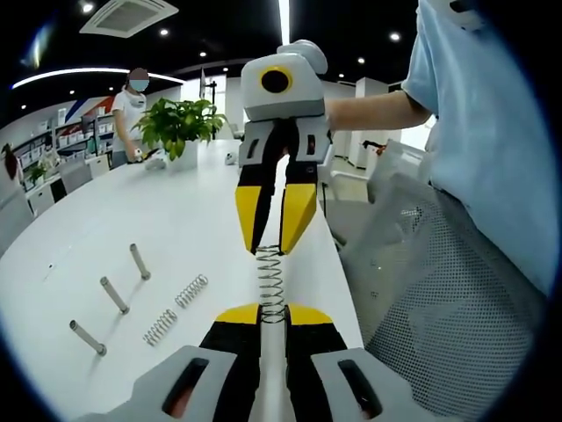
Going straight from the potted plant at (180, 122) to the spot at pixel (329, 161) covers 67.8 cm.
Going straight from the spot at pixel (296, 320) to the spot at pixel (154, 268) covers 25.0 cm.
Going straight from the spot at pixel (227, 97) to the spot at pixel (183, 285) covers 572.8 cm.
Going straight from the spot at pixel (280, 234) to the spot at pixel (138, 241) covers 31.6 cm.
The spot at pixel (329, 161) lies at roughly 13.6 cm from the camera.
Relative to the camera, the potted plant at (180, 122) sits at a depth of 57.2 cm.
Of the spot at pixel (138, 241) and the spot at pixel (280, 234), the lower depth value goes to the spot at pixel (280, 234).
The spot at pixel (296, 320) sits 8.2 cm from the camera.
